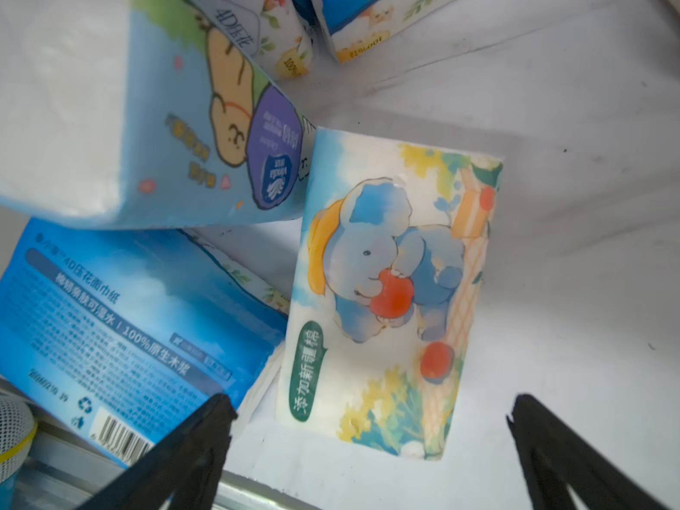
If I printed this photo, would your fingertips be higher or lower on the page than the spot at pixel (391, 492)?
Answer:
Higher.
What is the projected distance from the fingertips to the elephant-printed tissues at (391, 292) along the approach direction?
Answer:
Around 0.047 meters.
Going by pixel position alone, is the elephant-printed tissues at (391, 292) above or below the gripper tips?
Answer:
Above.
